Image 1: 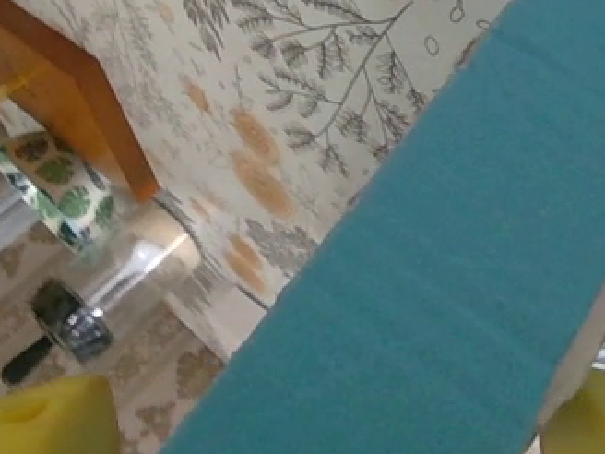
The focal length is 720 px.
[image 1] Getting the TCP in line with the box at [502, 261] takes 0.02 m to the right and 0.03 m up.
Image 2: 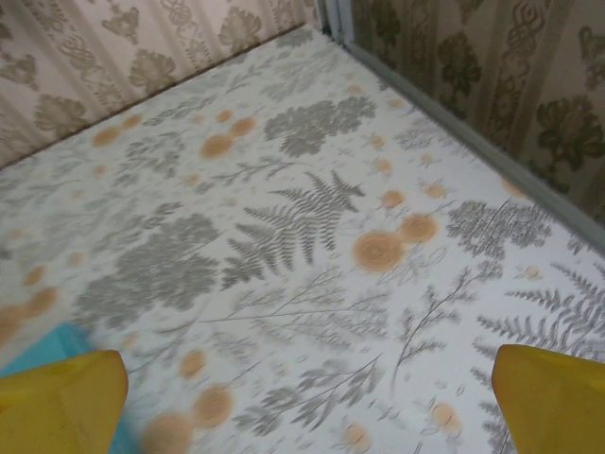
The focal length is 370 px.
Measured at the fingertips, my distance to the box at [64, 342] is 0.30 m.
